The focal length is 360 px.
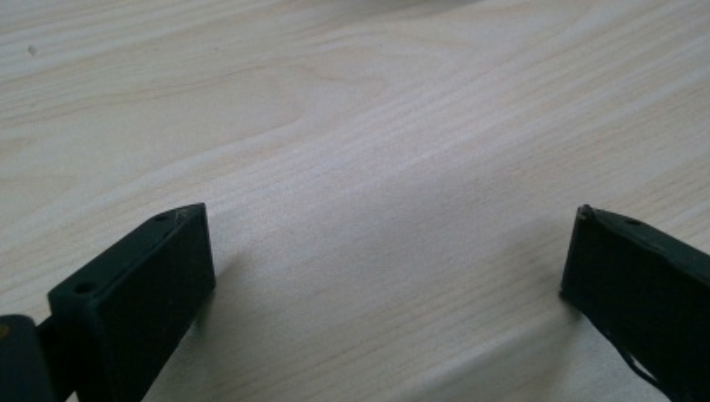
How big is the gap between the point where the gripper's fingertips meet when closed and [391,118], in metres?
0.037

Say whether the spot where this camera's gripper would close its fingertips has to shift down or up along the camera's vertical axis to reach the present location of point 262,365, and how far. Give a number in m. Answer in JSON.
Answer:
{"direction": "down", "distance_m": 0.034}

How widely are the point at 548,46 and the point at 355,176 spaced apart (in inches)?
3.68

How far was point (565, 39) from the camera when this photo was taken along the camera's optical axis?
14.0 centimetres

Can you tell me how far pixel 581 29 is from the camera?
5.60 inches

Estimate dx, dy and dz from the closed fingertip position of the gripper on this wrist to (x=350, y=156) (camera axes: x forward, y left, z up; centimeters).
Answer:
(0.3, 1.1, 2.2)

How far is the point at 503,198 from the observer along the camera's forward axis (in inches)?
4.34

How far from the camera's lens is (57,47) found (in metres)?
0.139

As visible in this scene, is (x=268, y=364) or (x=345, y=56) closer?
(x=268, y=364)

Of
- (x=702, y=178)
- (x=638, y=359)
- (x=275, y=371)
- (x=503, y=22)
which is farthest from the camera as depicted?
(x=503, y=22)

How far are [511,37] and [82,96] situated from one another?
6.32 inches

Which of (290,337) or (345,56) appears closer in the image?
(290,337)

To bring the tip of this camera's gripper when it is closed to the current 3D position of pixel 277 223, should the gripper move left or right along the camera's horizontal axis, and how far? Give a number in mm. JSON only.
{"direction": "left", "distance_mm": 32}

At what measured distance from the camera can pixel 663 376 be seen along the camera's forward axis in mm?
65

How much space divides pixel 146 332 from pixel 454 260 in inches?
2.97

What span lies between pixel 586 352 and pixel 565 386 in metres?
0.011

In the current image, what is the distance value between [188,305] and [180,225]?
1.7 centimetres

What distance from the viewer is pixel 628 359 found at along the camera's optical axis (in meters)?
0.090

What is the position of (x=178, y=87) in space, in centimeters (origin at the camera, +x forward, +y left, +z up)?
(13.0, 6.4, 4.1)

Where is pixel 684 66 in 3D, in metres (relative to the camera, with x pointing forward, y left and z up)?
(0.133, -0.121, 0.050)

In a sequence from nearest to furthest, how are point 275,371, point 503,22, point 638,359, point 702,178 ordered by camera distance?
point 638,359
point 275,371
point 702,178
point 503,22

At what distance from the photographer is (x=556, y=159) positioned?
0.116 meters

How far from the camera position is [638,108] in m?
0.125

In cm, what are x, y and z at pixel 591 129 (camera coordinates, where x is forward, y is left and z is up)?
(12.1, -7.9, 2.4)

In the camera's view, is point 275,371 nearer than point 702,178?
Yes

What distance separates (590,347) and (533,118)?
0.073 metres

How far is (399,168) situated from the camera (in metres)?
0.115
